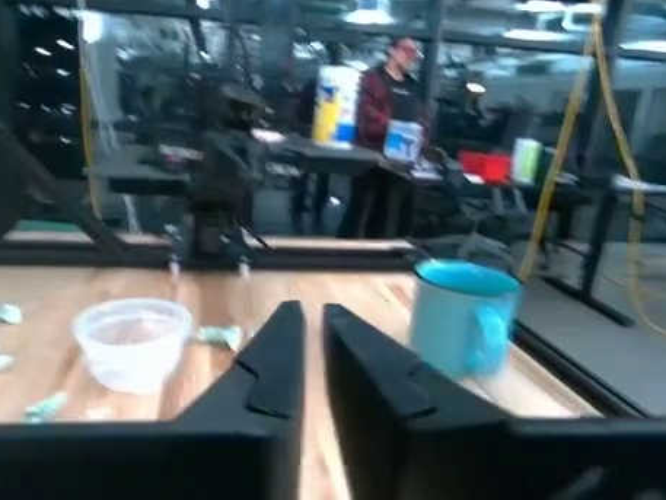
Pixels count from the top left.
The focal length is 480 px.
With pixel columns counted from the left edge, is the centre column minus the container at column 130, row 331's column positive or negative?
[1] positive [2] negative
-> 1
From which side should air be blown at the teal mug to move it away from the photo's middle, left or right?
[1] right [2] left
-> 2
